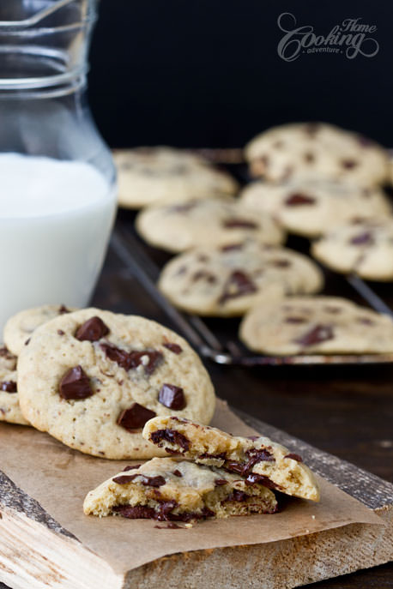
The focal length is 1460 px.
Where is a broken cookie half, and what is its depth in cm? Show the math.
Location: (178, 494)
Edge pixels: (88, 494), (274, 495)
Size in the image = sqrt((274 - 88)^2 + (495 - 494)^2) = 186 px
Actual size ≈ 6.7 cm
Distance = focal length * actual size / size in the image = 1460 * 6.7 / 186 = 52.6 cm
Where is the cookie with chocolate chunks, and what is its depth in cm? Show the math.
Location: (109, 381)
Edge pixels: (18, 375), (212, 387)
Size in the image = sqrt((212 - 18)^2 + (387 - 375)^2) = 194 px
Actual size ≈ 7.8 cm
Distance = focal length * actual size / size in the image = 1460 * 7.8 / 194 = 58.7 cm
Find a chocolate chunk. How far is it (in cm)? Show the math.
Location: (133, 357)
Edge pixels: (101, 349), (160, 363)
Size in the image = sqrt((160 - 101)^2 + (363 - 349)^2) = 61 px
Actual size ≈ 2.5 cm
Distance = focal length * actual size / size in the image = 1460 * 2.5 / 61 = 59.8 cm
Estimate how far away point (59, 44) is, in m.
0.674
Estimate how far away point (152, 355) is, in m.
0.602
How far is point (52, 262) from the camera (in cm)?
68.5
